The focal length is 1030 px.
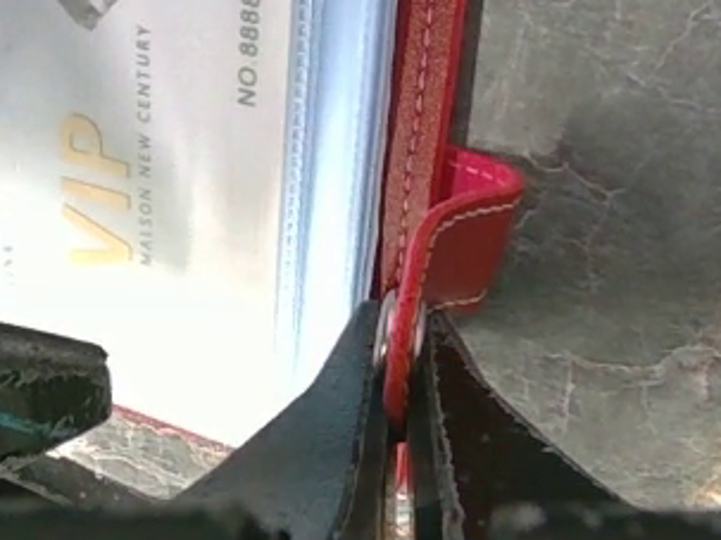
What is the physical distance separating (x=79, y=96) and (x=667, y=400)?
0.10m

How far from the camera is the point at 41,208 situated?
0.17 meters

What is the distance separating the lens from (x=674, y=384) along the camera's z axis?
0.468ft

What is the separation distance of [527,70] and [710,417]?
0.06 metres

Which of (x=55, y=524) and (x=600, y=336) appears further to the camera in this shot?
(x=600, y=336)

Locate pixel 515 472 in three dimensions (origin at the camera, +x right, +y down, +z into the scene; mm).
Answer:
(13, 17, 85)

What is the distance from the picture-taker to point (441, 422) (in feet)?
0.32

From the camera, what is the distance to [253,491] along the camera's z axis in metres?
0.08

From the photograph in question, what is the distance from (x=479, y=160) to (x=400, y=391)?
4.4cm

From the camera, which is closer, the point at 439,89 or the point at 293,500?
the point at 293,500

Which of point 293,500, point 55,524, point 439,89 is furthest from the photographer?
point 439,89

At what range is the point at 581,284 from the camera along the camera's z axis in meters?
0.14

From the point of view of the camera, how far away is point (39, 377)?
0.13 m

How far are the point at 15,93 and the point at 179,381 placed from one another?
5.2 cm

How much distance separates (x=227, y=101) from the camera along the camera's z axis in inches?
5.66

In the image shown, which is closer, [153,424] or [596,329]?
[596,329]

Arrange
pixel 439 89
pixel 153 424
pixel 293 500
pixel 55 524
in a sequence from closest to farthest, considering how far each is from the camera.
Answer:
pixel 55 524
pixel 293 500
pixel 439 89
pixel 153 424

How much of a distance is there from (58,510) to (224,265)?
121mm

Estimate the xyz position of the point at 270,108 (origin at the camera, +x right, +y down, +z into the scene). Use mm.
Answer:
(-12, -22, 142)

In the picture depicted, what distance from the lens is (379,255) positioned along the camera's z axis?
15.0cm

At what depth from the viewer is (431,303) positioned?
14.1 cm

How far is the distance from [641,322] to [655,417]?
15mm

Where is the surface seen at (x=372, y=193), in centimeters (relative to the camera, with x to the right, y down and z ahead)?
(0.2, -1.1, 14.4)
